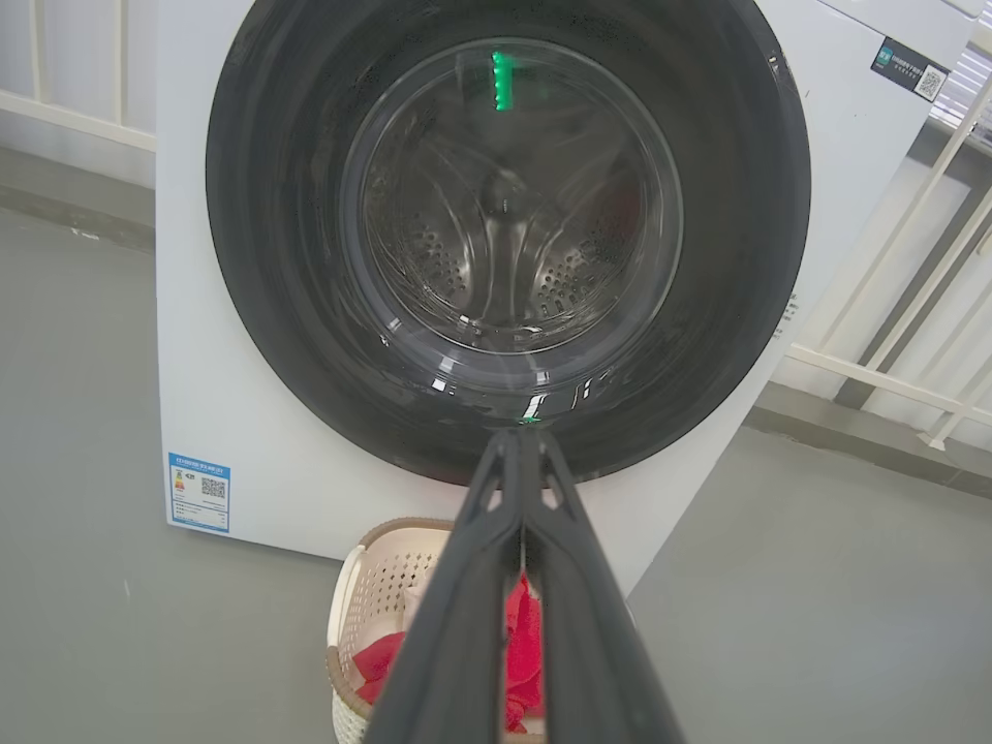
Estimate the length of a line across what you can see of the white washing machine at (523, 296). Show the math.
Physical span ≈ 63.2 cm
Opposite edges: (157, 296), (818, 296)
Apparent span = 818 - 157 = 661 px
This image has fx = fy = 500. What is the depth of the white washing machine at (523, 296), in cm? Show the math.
Distance from the camera = focal length · physical span / apparent span = 500 · 63.2 / 661 = 47.8 cm
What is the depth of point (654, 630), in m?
0.743
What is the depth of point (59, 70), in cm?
115.9
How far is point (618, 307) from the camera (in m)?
0.503
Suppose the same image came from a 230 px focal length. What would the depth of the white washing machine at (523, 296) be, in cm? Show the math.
Distance from the camera = focal length · physical span / apparent span = 230 · 63.2 / 661 = 22.0 cm
